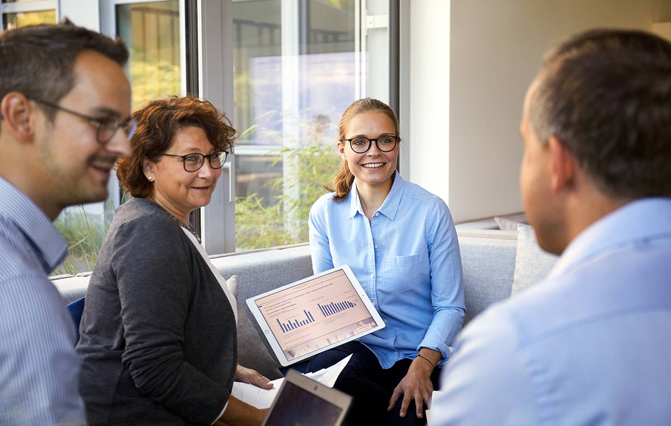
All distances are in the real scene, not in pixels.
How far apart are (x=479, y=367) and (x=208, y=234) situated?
8.37ft

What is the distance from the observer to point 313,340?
2.50m

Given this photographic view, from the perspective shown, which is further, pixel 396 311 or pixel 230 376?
pixel 396 311

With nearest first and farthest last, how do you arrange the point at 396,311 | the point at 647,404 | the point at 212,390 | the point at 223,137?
the point at 647,404 < the point at 212,390 < the point at 223,137 < the point at 396,311

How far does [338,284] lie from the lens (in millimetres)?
2561

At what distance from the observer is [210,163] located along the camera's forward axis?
2008 millimetres

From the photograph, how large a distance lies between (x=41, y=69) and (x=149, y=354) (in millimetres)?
767

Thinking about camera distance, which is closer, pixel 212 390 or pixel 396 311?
pixel 212 390

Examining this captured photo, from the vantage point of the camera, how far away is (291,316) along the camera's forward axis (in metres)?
2.54

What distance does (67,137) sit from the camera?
110 centimetres

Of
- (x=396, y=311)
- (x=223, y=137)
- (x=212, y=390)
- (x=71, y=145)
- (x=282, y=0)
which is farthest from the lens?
(x=282, y=0)

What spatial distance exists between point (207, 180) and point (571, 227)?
130 centimetres

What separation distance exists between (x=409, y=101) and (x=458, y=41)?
463 millimetres

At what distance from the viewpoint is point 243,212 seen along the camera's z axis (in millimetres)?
3490

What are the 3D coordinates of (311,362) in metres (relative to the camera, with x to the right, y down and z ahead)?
(-0.08, 0.52, 2.48)

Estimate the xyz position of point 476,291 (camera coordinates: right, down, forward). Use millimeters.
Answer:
(683, 381, 3426)

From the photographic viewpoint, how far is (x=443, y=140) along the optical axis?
13.7ft

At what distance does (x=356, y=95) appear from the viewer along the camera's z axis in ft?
14.2

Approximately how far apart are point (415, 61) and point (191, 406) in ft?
10.1

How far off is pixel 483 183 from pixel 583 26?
187 centimetres

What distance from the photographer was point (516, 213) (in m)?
4.84

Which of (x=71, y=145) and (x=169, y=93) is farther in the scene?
(x=169, y=93)

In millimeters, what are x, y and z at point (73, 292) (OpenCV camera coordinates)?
(-840, 256, 2271)
